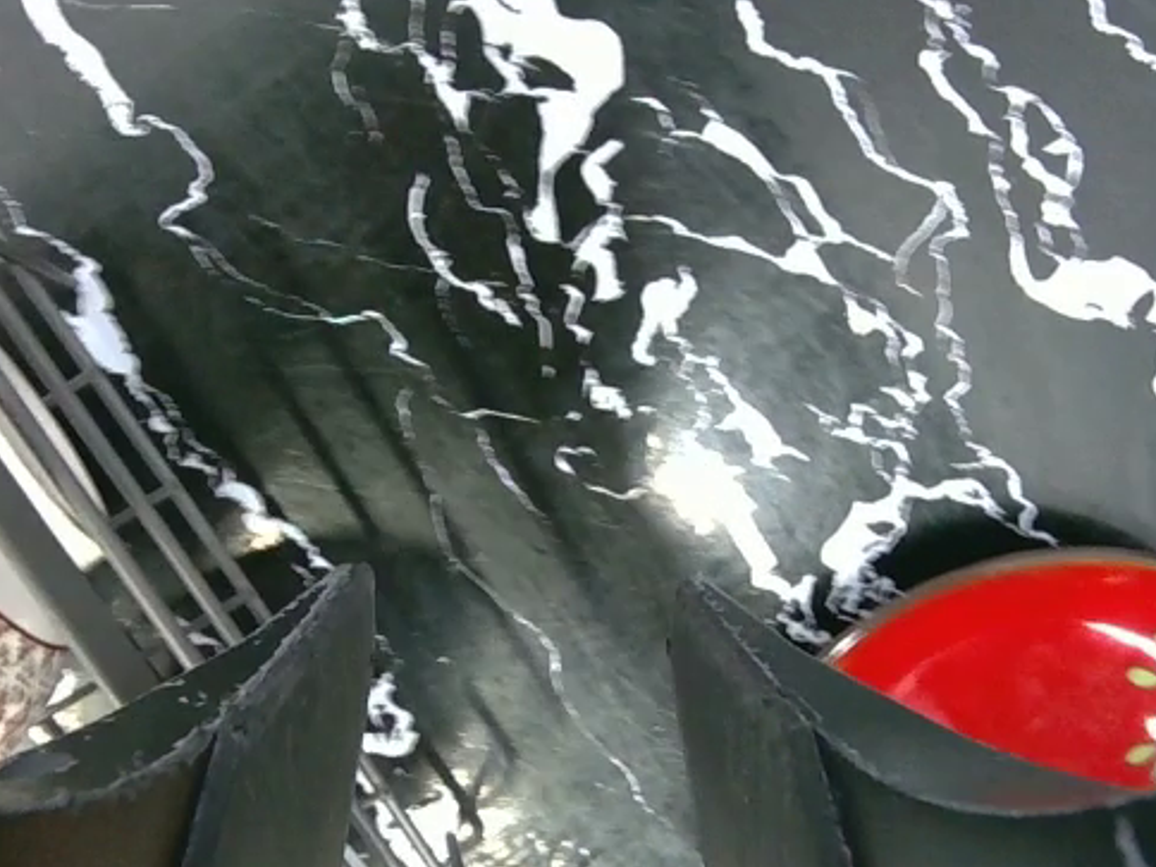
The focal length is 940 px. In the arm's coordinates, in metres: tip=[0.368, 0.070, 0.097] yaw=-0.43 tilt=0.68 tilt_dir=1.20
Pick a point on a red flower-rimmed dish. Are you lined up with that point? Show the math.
Red flower-rimmed dish: at (1111, 667)
Spot straight below the gripper: (532, 487)
Error right in the image ~ 0.147 m
Error up in the image ~ -0.046 m
Image right, in the arm's axes = (cos(yaw), sin(yaw)) = (cos(-0.43), sin(-0.43)) = (0.909, -0.417)
Image up, in the arm's axes = (-sin(yaw), cos(yaw)) = (0.417, 0.909)
Move = error right * image right + error up * image up = 0.147 * (0.909, -0.417) + (-0.046) * (0.417, 0.909) = (0.114, -0.103) m
Target = tip + move = (0.368, 0.070) + (0.114, -0.103) = (0.482, -0.033) m
Length of the move = sqrt(0.114**2 + (-0.103)**2) = 0.154 m
Lined up (within 0.02 m)? 0.154 >= 0.02, so no
